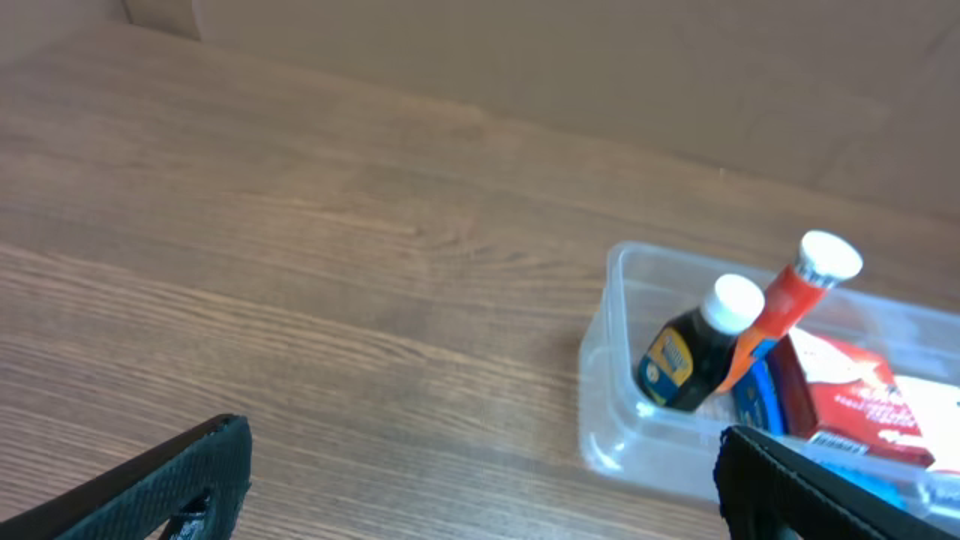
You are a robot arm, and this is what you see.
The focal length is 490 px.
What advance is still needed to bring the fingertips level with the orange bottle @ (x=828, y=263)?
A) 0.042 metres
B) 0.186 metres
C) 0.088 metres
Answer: B) 0.186 metres
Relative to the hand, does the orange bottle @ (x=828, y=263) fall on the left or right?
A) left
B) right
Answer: B) right
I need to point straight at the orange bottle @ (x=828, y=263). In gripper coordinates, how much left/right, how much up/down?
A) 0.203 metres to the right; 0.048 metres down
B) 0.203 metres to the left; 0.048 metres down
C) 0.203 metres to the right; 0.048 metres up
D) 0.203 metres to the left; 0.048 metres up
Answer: A) 0.203 metres to the right; 0.048 metres down
